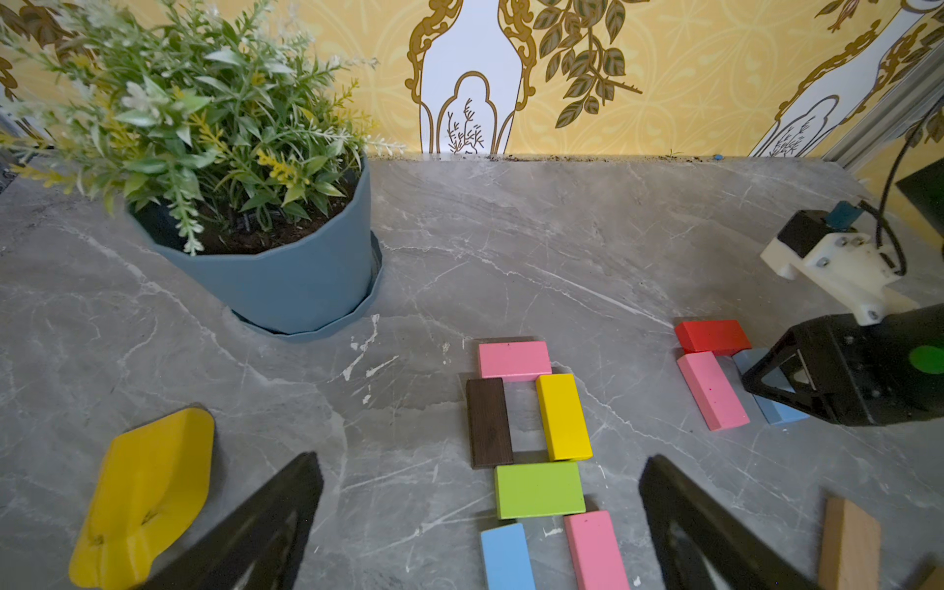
Input: In which lateral direction, left or right, does the dark brown block sit relative to the gripper? Answer in JSON.
Output: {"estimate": "right"}
Input: Compute the depth of the dark brown block in camera coordinates. (in centimetres) Answer in JSON.
Output: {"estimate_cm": 24.8}
